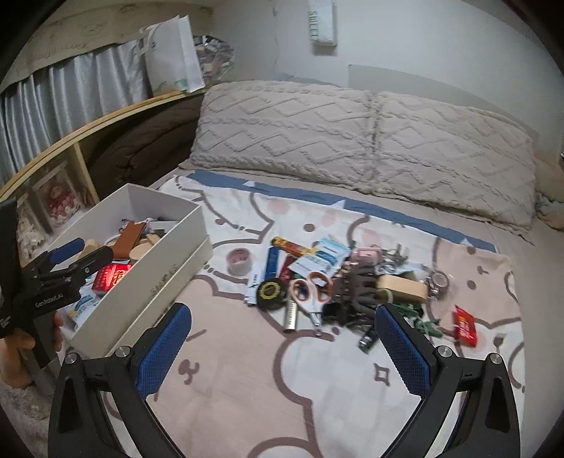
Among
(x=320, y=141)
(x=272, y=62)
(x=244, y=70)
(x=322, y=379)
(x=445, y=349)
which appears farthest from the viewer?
(x=244, y=70)

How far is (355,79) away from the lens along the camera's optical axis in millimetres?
816

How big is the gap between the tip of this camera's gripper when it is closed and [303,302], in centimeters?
18.3

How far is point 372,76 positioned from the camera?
768mm

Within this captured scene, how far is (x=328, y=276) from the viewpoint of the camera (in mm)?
322

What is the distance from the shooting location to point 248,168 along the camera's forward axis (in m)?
0.69

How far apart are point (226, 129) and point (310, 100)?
307 millimetres

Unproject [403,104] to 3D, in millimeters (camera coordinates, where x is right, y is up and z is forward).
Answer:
(396, 457, 531)

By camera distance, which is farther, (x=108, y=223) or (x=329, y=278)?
(x=108, y=223)

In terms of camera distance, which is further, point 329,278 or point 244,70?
point 244,70

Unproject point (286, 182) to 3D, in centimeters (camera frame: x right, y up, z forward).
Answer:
(0.7, 18.2, 64.4)

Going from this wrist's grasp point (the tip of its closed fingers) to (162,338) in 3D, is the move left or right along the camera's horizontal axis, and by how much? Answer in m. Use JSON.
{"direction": "left", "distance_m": 0.052}

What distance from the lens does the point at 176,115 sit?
63.6 centimetres

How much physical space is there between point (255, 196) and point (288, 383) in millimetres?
423

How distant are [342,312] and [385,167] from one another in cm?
50.5

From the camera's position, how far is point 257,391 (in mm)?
219

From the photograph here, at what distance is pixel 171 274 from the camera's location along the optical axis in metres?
0.32

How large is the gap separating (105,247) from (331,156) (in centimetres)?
60.8

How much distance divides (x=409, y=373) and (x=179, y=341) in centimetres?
10.3

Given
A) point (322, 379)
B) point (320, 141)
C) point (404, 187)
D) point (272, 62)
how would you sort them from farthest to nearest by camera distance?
point (272, 62) → point (320, 141) → point (404, 187) → point (322, 379)

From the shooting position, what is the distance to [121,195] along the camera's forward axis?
0.40 metres

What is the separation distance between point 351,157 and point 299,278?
1.472ft

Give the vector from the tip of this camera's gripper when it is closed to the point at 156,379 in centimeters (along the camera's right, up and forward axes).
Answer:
(-5.1, -1.7, -6.7)

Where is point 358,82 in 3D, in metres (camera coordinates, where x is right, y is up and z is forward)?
(0.371, 0.797, 0.824)

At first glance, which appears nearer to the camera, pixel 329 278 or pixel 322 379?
pixel 322 379

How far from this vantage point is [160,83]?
643 millimetres

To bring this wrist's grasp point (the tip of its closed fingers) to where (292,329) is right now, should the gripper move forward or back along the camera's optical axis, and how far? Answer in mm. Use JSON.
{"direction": "forward", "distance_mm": 154}
